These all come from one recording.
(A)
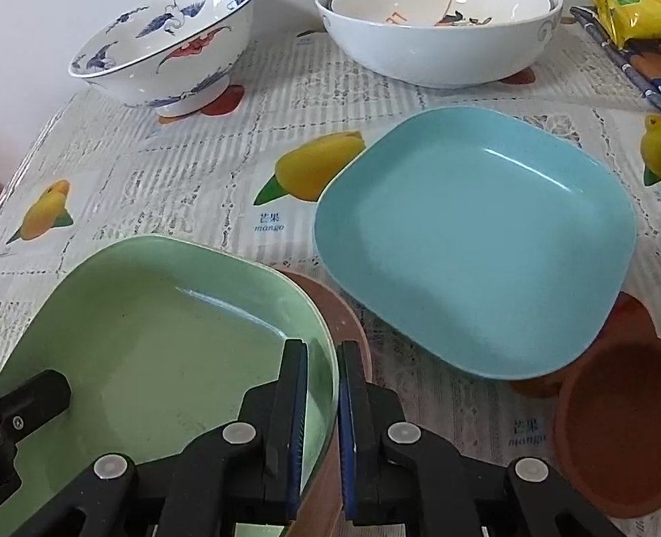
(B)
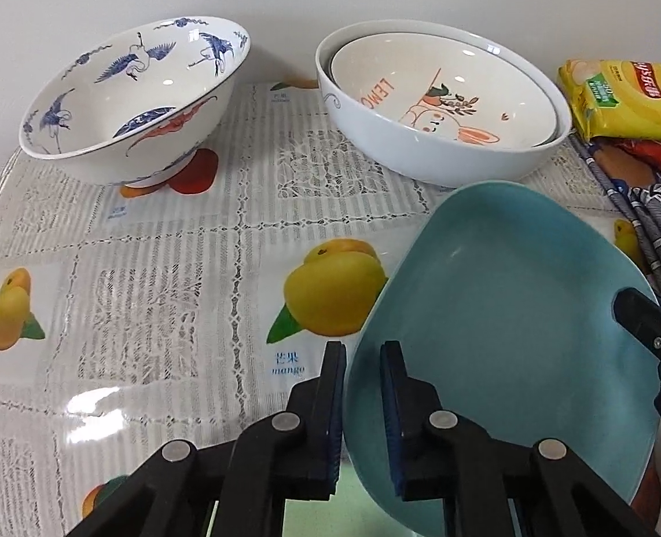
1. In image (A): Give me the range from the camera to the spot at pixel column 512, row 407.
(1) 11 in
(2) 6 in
2
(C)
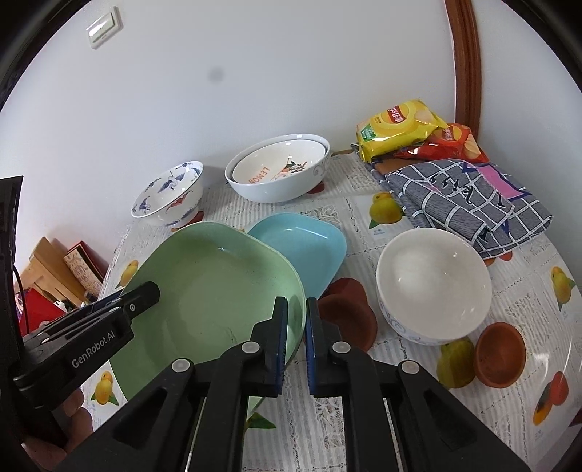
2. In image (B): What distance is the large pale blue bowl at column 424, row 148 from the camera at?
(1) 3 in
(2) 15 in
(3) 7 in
3
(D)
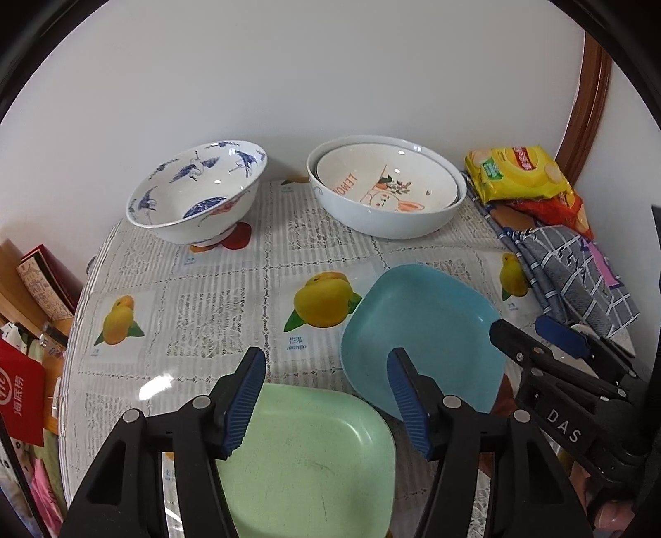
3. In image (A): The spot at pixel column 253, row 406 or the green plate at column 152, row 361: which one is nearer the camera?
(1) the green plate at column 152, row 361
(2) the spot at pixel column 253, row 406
2
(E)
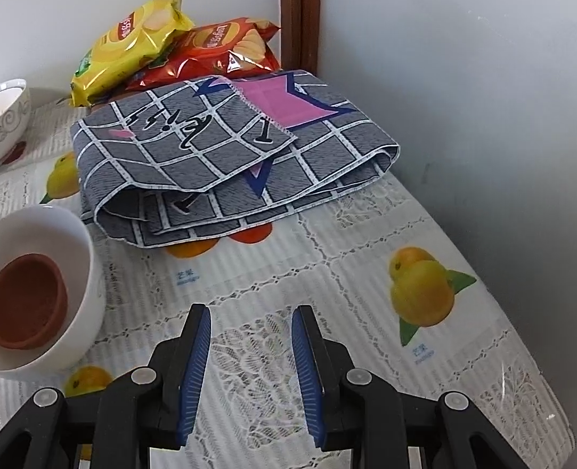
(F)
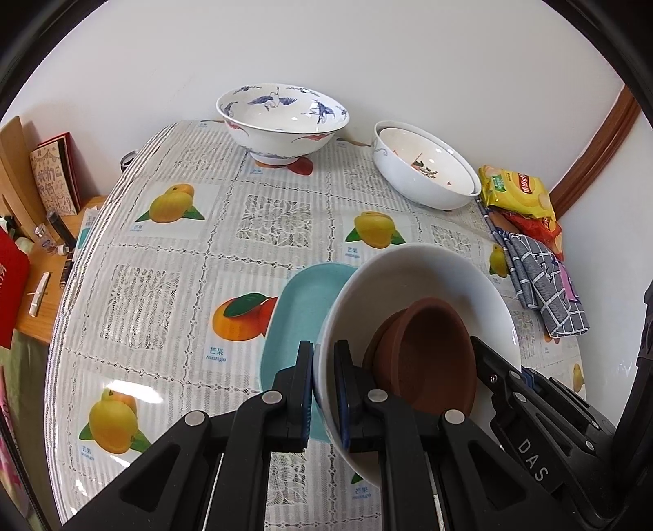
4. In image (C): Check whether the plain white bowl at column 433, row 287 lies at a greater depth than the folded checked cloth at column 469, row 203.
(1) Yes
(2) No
2
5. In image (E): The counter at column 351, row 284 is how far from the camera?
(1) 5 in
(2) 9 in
2
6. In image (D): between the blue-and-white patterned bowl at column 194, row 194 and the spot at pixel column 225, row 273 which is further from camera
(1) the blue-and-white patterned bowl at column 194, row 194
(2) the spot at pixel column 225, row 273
1
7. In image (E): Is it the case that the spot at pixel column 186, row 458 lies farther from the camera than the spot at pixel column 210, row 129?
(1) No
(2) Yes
1
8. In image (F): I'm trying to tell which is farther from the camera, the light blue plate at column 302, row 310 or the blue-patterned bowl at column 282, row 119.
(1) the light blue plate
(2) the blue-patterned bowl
2
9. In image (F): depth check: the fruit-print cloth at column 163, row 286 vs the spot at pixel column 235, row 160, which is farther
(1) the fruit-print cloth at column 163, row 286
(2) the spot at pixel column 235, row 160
2
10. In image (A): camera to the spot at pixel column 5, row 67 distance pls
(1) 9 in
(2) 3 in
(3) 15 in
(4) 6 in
3
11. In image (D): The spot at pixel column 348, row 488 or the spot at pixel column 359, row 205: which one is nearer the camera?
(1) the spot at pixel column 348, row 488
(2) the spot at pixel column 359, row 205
1
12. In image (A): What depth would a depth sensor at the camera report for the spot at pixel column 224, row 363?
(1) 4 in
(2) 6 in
2
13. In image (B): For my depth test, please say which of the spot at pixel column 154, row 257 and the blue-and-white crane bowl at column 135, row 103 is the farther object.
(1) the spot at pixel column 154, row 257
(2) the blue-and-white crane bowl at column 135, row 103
2
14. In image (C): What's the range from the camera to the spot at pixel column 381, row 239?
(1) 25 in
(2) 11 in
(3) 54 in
2
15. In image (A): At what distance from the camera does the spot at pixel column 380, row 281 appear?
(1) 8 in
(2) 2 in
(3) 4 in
1
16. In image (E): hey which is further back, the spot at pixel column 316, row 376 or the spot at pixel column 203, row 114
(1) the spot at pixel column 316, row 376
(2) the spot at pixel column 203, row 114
2
